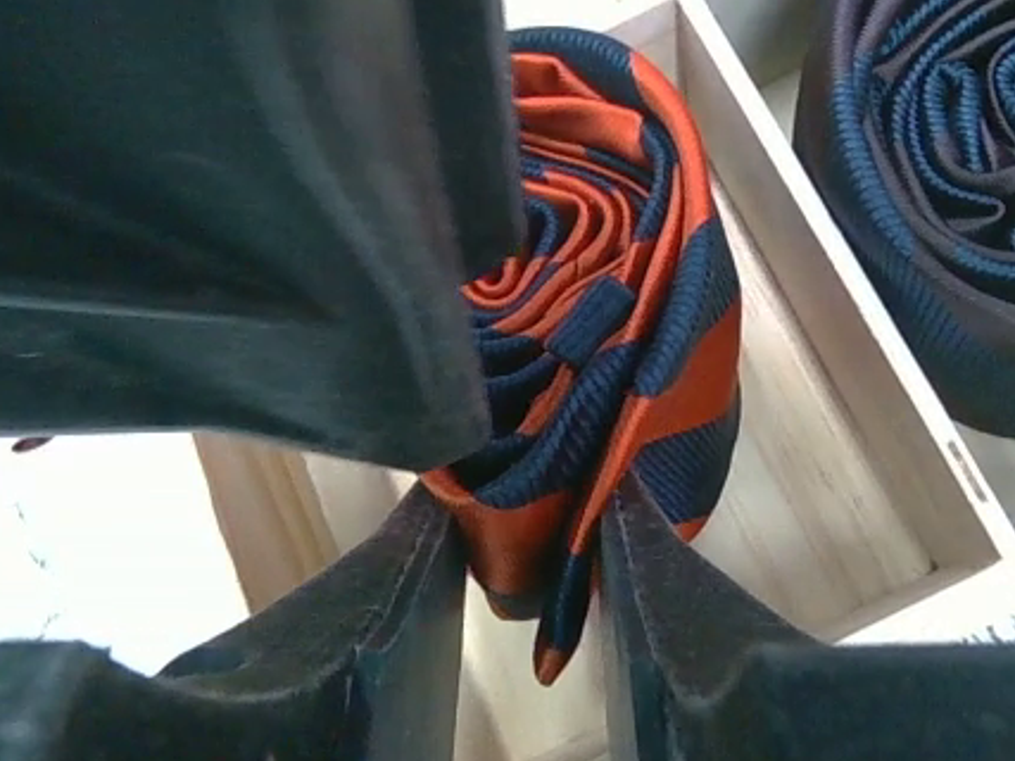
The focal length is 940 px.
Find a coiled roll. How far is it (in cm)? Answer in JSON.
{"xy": [607, 326], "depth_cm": 12.1}
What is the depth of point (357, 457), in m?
0.100
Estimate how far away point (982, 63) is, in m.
0.154
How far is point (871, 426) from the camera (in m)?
0.167
